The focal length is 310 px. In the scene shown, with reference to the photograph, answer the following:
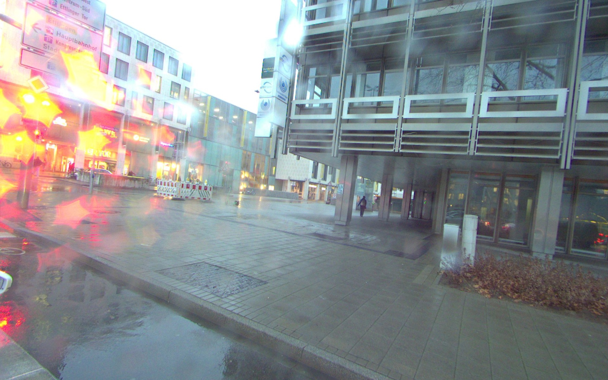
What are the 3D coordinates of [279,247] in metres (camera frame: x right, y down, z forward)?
(-0.62, 1.14, 7.56)

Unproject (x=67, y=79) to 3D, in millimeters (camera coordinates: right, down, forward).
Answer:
(-7441, -3598, 9769)

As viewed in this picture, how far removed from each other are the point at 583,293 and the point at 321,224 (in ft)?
31.1

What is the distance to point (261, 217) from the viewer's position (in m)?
13.9

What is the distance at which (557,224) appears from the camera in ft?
34.5

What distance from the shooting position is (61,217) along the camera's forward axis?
8678mm

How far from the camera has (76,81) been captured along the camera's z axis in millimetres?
9975

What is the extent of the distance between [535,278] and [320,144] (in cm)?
1006

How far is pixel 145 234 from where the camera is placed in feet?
24.2

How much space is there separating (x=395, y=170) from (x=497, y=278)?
11930mm

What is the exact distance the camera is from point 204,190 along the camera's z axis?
20.3 meters

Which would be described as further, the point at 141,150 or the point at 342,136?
the point at 141,150

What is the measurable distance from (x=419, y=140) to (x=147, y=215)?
1044cm

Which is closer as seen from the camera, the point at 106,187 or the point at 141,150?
the point at 106,187

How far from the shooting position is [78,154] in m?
40.2

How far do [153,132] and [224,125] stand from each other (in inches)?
612

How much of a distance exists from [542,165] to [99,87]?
607 inches

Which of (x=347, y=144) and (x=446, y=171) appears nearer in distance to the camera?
(x=347, y=144)

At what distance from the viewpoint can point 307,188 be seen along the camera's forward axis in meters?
75.2

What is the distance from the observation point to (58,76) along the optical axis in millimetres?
9569

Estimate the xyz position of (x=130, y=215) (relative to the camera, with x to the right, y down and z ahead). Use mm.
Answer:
(-5689, 544, 10157)

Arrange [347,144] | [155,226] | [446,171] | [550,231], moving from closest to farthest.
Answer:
[155,226], [550,231], [347,144], [446,171]

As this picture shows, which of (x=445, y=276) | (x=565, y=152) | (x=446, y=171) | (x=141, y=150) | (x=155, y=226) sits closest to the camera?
(x=445, y=276)
